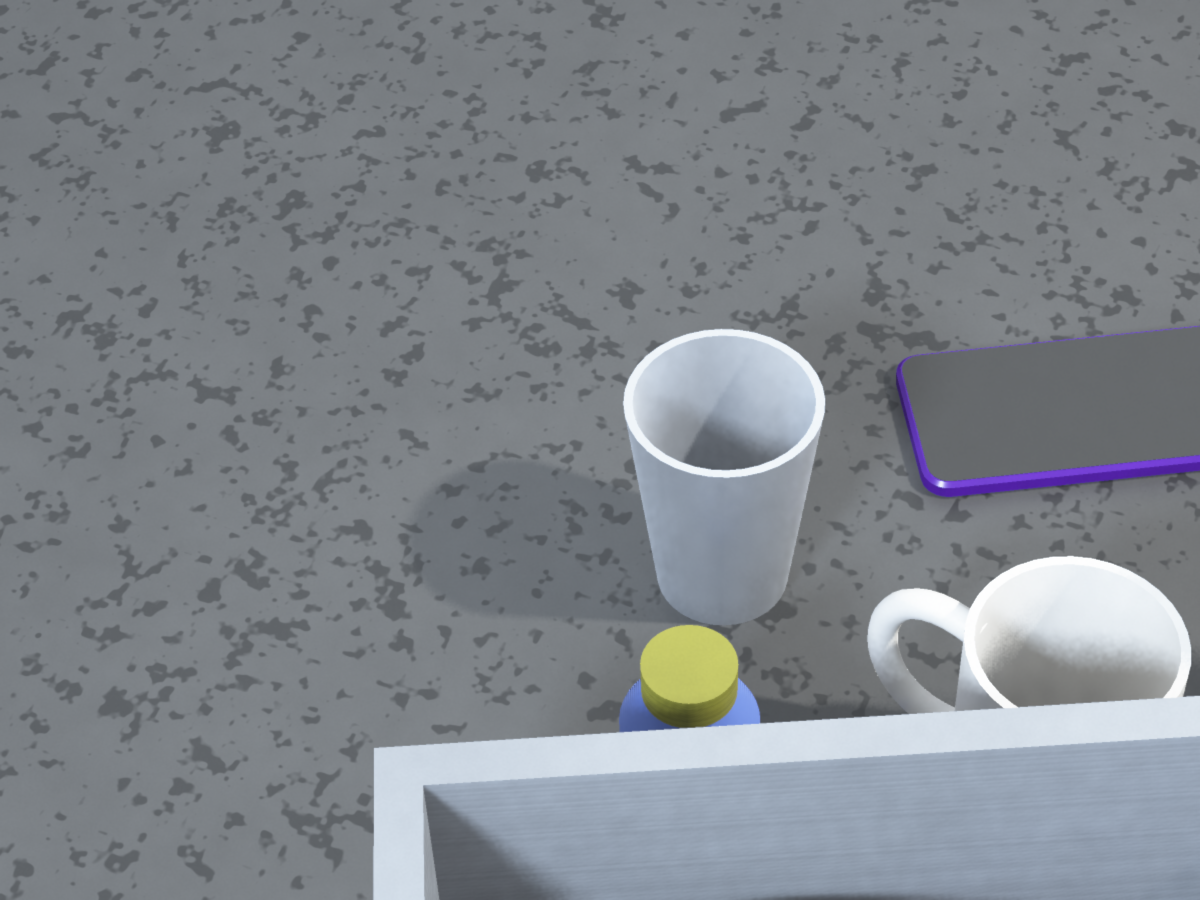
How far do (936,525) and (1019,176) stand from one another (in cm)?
19.4

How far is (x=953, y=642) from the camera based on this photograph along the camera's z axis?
904mm

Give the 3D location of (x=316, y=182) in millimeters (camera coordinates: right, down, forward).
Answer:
(-119, -112, 1073)

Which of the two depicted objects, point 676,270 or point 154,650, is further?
point 676,270

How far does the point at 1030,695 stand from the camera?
33.84 inches

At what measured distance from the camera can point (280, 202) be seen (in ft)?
3.497

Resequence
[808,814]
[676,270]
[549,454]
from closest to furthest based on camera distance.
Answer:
[808,814], [549,454], [676,270]

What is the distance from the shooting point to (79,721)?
0.893 m

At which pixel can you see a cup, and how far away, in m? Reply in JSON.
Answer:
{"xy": [723, 425], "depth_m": 0.907}

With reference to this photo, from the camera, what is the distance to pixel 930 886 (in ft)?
2.566

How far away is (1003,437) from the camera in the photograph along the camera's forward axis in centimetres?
95.6

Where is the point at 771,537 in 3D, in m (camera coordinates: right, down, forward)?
(0.058, 0.030, 0.874)

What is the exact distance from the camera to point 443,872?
0.761 metres

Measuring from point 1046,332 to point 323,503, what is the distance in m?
0.290

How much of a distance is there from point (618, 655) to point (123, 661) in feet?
0.576

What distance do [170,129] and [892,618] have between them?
434 millimetres

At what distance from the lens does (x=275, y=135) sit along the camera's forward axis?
1.094 m

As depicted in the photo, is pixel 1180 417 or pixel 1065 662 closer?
pixel 1065 662
